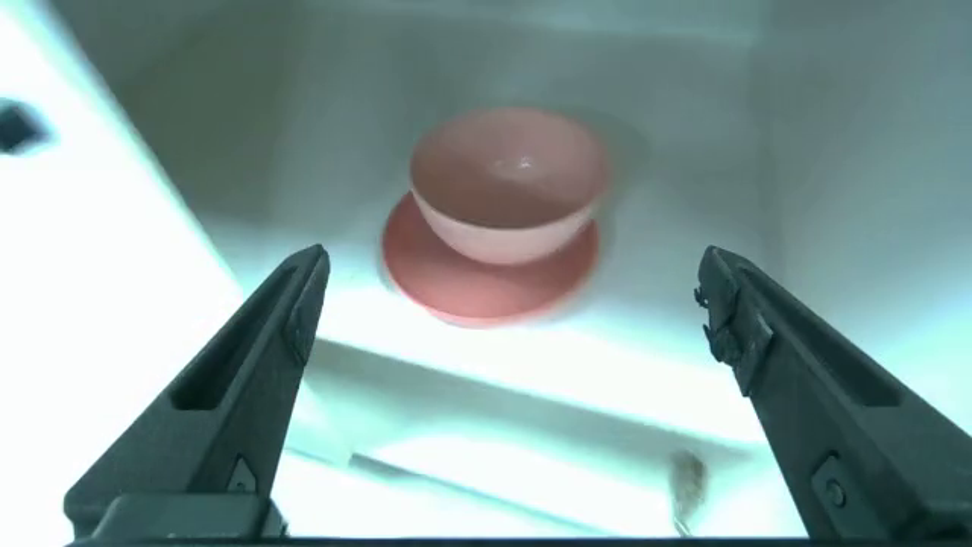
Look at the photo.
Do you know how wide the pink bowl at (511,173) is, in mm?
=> It's about 131 millimetres across.
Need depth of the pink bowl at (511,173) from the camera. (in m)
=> Depth: 0.400 metres.
